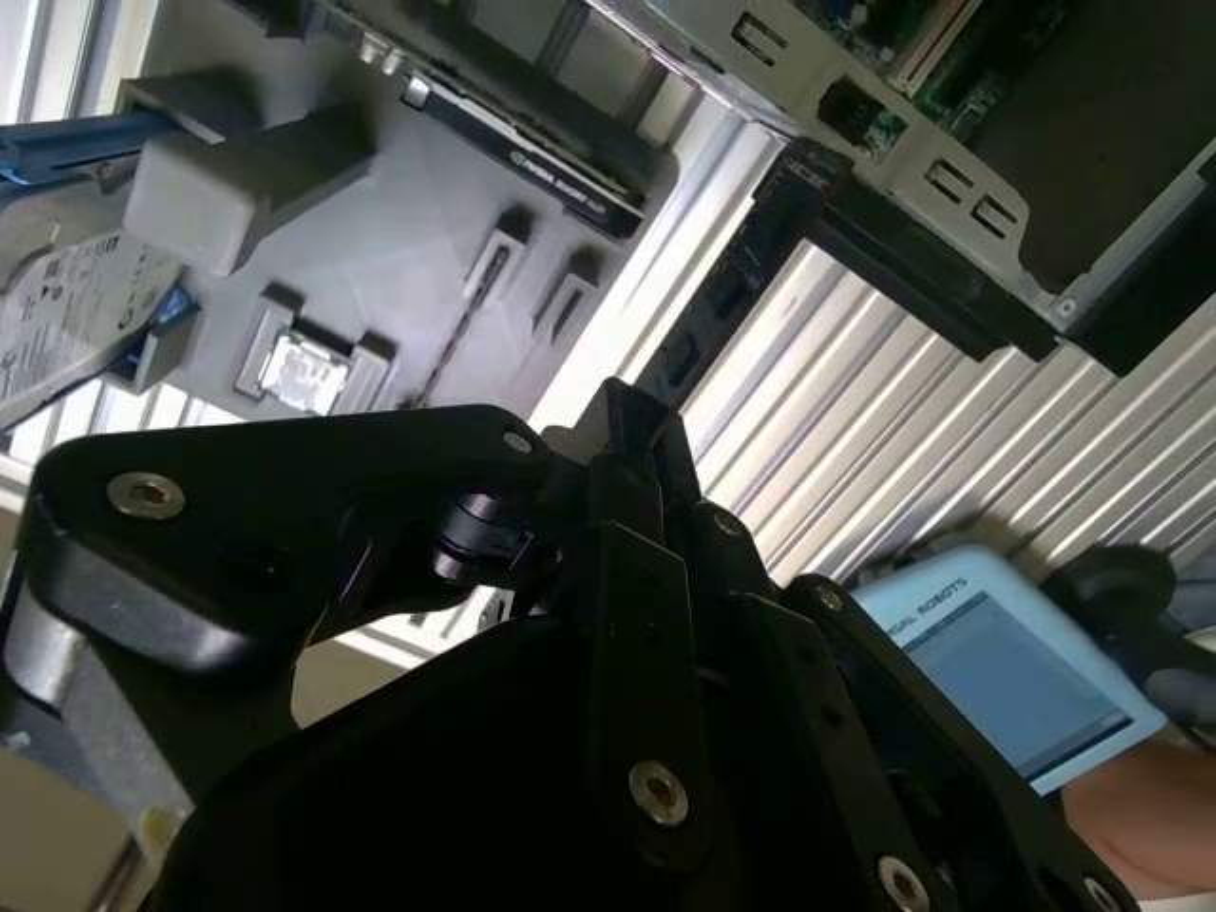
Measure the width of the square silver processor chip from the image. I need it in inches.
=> 1.4 inches
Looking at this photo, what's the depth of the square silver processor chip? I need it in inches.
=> 13.9 inches
